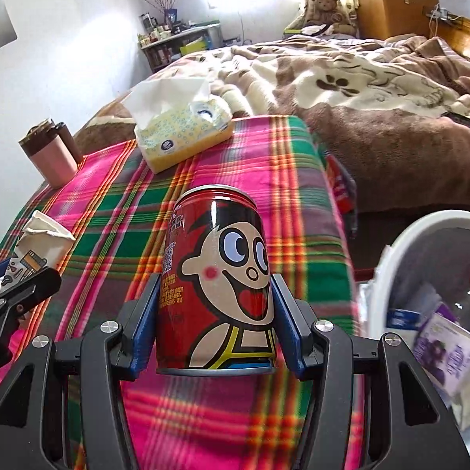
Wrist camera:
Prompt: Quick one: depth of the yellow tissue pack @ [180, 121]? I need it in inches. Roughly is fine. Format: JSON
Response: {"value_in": 12}

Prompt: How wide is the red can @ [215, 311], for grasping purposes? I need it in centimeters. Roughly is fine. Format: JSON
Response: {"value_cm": 5}

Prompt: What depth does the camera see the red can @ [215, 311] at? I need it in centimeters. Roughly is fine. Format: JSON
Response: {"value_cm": 8}

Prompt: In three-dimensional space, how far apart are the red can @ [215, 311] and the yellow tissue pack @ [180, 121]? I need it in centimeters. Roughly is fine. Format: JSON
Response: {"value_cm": 29}

